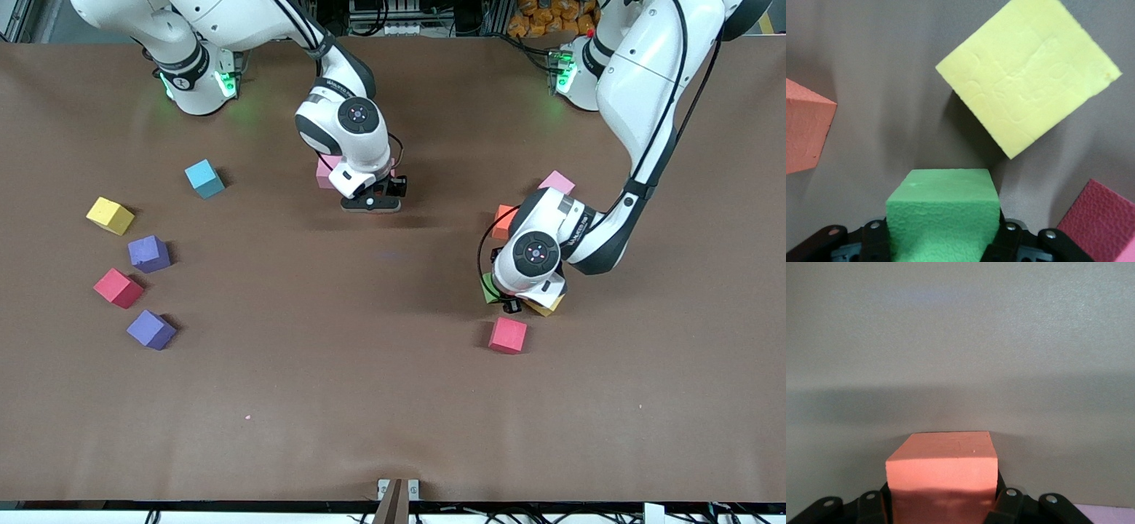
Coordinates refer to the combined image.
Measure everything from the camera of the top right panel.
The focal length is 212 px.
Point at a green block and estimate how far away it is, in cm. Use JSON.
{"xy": [941, 210], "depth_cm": 11.2}
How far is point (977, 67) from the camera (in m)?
0.10
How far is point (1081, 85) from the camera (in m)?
0.10
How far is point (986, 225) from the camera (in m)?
0.11
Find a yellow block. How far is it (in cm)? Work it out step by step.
Position in the image: (1032, 76)
Edge pixels: (973, 114), (1081, 25)
Apparent size = √((1081 - 973)² + (114 - 25)²) = 140 px
Actual size ≈ 6.3 cm
Distance = focal length · actual size / apparent size = 212 · 6.3 / 140 = 9.5 cm
